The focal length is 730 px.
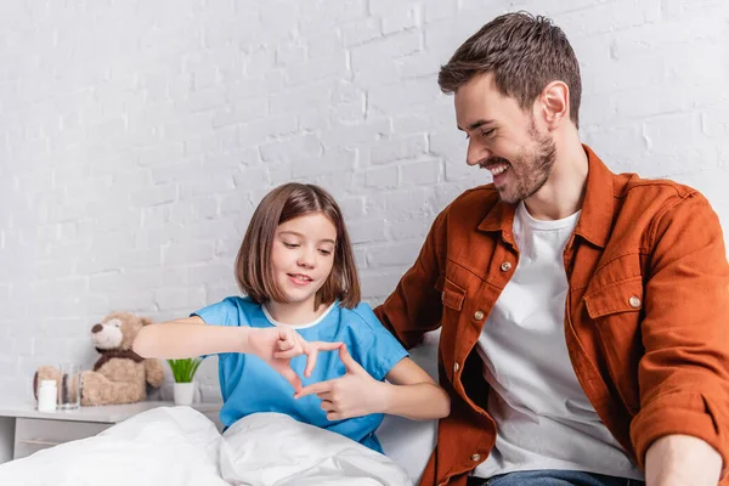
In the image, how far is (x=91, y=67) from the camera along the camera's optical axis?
10.2 ft

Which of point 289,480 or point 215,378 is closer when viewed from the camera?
point 289,480

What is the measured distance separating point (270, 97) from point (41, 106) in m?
1.27

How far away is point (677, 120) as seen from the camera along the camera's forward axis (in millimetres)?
1860

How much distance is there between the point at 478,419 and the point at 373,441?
28cm

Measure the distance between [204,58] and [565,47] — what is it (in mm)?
1585

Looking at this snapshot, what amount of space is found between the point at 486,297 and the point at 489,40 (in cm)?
56

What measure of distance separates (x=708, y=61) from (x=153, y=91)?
202cm

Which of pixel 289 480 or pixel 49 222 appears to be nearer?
pixel 289 480

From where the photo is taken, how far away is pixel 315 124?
2.50 meters

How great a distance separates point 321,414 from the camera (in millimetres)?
1721

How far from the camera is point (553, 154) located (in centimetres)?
160

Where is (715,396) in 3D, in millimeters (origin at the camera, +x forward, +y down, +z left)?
(1156, 242, -552)

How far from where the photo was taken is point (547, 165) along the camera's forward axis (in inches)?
62.9

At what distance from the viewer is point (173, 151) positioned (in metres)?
2.85

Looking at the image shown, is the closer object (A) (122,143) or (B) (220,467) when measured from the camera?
(B) (220,467)

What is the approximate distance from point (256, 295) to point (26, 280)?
74.6 inches

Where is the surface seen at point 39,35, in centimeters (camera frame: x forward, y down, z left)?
(329, -93, 145)

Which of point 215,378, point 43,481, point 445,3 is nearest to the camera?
point 43,481

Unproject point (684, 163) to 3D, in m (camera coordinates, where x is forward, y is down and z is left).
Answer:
(1.85, -0.20, -0.81)

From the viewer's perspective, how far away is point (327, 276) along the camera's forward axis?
5.98ft

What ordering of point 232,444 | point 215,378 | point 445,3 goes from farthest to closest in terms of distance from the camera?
point 215,378 → point 445,3 → point 232,444

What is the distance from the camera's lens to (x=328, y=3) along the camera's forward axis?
2488mm
